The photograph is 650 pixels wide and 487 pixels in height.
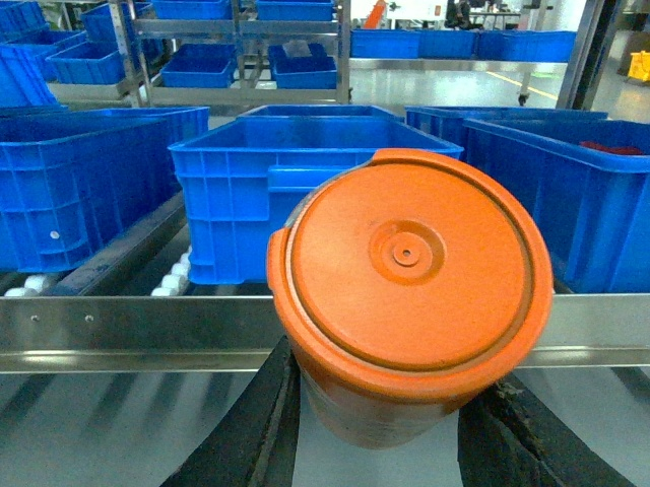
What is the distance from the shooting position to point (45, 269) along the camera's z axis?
505mm

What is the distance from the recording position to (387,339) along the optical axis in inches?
2.38

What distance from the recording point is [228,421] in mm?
72

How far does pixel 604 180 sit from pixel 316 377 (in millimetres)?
475

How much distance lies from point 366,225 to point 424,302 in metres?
0.015

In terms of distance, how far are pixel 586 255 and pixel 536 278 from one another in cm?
48.4

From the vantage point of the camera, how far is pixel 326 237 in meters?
0.066

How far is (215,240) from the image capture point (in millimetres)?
466

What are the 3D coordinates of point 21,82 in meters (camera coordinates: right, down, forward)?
(-0.826, -0.454, 1.081)

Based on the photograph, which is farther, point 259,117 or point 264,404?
point 259,117

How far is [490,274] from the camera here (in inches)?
2.55

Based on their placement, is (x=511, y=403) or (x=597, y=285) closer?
(x=511, y=403)

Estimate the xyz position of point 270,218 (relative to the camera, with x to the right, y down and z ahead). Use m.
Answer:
(-0.069, -0.038, 0.455)

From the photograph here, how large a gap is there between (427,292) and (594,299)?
0.471m

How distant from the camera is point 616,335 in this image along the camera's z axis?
47.0cm

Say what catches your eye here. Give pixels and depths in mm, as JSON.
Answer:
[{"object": "round orange cap", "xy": [406, 275], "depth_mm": 64}]

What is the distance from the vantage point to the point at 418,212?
0.068m

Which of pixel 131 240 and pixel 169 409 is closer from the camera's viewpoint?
pixel 131 240
